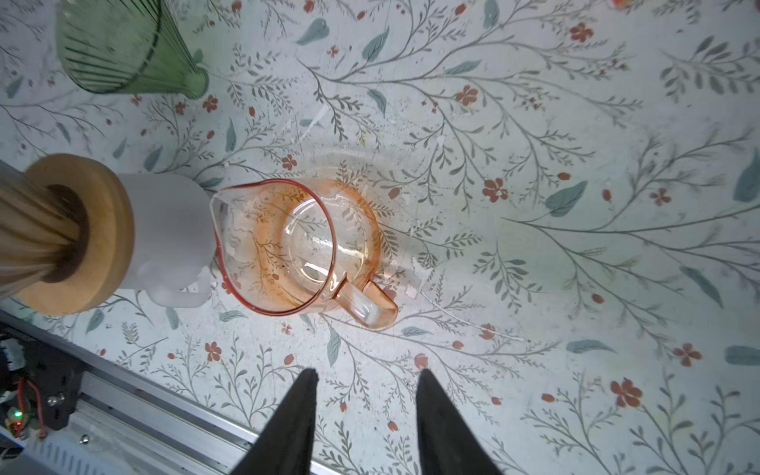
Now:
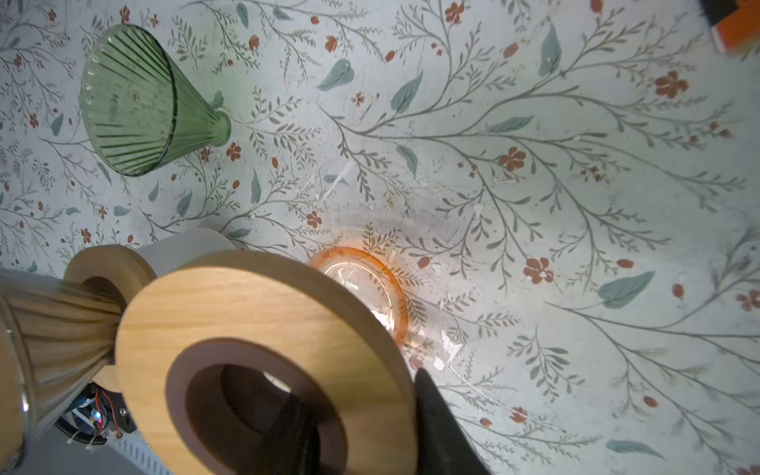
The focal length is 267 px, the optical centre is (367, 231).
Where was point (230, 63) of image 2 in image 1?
[212, 24]
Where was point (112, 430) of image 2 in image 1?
[35, 428]
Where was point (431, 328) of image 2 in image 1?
[403, 256]
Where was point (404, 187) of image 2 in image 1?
[375, 125]
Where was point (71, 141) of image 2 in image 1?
[28, 103]
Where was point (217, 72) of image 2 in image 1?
[198, 32]
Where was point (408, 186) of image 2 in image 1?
[379, 124]
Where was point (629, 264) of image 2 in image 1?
[567, 176]
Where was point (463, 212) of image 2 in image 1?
[428, 144]
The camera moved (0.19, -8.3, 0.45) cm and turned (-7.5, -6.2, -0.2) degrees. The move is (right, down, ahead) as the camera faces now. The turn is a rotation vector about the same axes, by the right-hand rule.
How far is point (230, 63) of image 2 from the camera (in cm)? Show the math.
In image 1: (212, 24)
Lens distortion: small, but non-square pixels can throw off triangulation
Estimated depth ≈ 25.2 cm
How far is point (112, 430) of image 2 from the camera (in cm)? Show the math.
In image 1: (35, 428)
Lens distortion: small, but non-square pixels can throw off triangulation
Estimated depth ≈ 34.9 cm
